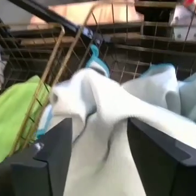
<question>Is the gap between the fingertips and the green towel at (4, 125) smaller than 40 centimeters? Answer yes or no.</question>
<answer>yes</answer>
